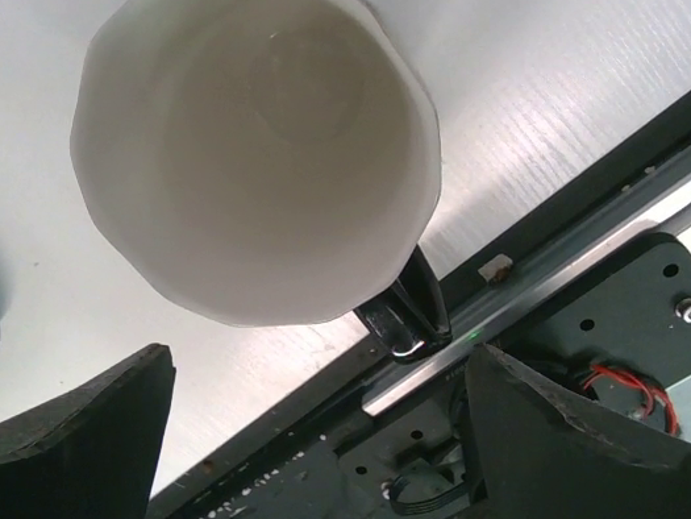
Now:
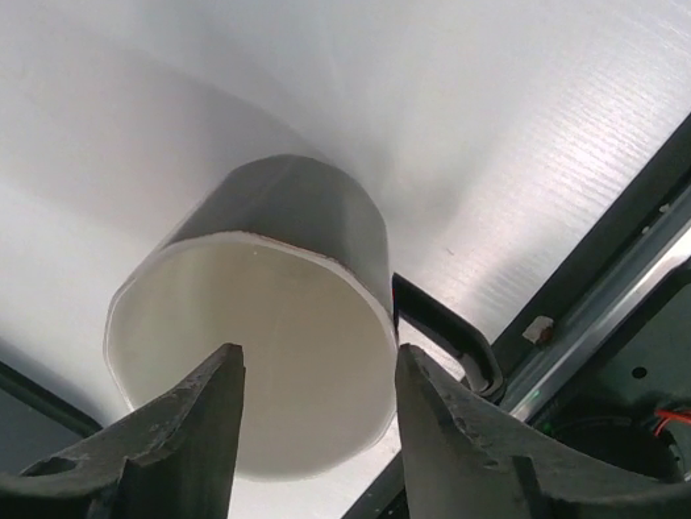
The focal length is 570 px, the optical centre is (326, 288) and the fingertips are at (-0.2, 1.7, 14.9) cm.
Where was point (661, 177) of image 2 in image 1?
[655, 138]
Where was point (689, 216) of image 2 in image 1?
[671, 182]
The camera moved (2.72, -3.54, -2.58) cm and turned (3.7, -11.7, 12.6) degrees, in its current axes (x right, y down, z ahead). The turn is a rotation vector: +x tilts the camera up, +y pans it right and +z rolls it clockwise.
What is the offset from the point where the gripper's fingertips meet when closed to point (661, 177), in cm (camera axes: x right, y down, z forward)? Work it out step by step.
Same point in image 1: (655, 138)
Lens distortion: small
Without the rotation = (655, 138) rotated by (-3.7, 11.7, -12.6) degrees = (778, 67)
Shift in x = 778 - 661 = 117 px
Pixels from centre = 778 - 326 = 452 px
Depth = (focal length * move right - pixels from centre * move ahead) / shift = (570 * 2.72 - 452 * (-2.58)) / 117 = (1550.4 - (-1166.16)) / 117 = 2716.56 / 117 = 23.2 cm
Right of the camera: about 13.8 cm
Down from the camera: about -4.6 cm
Offset = (right, down, depth) - fingertips = (13.8, -4.6, 23.2) - (-0.2, 1.7, 14.9) = (14.0, -6.3, 8.3) cm
Between the fingers? no
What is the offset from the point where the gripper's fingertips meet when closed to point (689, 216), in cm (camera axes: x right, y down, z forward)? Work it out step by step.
Same point in image 1: (671, 182)
Lens distortion: small
Without the rotation = (671, 182) rotated by (-3.7, 11.7, -12.6) degrees = (812, 109)
Shift in x = 812 - 689 = 123 px
Pixels from centre = 812 - 326 = 486 px
Depth = (focal length * move right - pixels from centre * move ahead) / shift = (570 * 2.72 - 486 * (-2.58)) / 123 = (1550.4 - (-1253.88)) / 123 = 2804.28 / 123 = 22.8 cm
Right of the camera: about 14.7 cm
Down from the camera: about -2.9 cm
Offset = (right, down, depth) - fingertips = (14.7, -2.9, 22.8) - (-0.2, 1.7, 14.9) = (14.9, -4.6, 7.9) cm
Between the fingers? no
